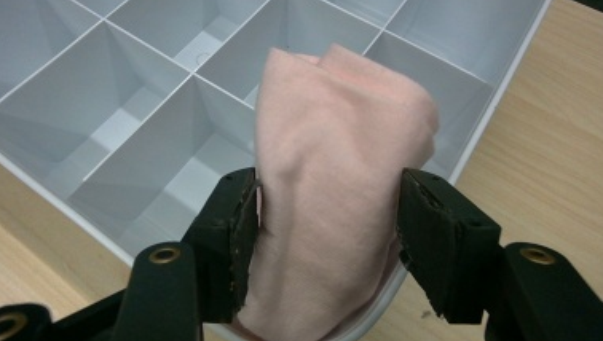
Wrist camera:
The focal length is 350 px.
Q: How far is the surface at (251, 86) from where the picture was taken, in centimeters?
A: 23.0 cm
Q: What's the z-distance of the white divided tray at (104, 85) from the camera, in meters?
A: 0.200 m
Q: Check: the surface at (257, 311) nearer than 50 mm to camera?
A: nope
